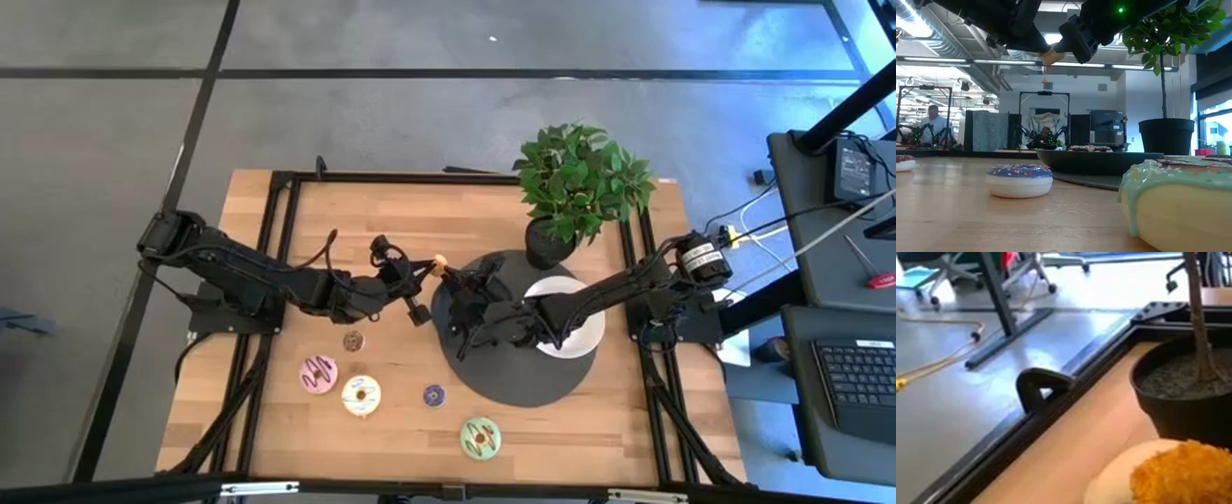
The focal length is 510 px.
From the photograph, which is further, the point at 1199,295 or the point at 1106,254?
the point at 1106,254

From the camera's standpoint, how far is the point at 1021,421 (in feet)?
1.87

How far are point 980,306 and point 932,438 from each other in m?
1.83

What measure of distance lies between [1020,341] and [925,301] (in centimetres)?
171.4

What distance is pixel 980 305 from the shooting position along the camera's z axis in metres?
4.12

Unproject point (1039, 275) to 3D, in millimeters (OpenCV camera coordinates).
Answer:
(-180, -776, 4085)

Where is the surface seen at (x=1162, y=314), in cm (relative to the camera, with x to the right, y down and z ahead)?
(13.7, -8.5, 71.1)

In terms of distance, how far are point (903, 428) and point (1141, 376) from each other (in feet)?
7.93

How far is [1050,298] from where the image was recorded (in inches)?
149.24

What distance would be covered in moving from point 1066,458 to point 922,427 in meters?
2.23

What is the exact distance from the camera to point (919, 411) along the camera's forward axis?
2.80 meters

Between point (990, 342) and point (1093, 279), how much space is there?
38.82 inches

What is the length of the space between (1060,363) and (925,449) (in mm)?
860

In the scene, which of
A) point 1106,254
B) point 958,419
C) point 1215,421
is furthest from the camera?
point 1106,254

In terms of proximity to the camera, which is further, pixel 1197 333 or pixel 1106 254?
pixel 1106 254

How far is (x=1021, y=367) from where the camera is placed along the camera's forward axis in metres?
2.95

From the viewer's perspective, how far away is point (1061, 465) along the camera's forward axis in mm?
503

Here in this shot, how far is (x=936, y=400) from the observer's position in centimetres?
286.5

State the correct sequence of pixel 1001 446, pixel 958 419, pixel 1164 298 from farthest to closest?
pixel 1164 298 > pixel 958 419 > pixel 1001 446

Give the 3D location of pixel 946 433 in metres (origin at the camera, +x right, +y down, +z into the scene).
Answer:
(-0.564, 0.272, 2.497)

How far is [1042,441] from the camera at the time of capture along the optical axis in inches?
21.70

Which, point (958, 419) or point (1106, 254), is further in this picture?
point (1106, 254)

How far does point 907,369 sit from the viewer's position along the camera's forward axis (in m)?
3.36
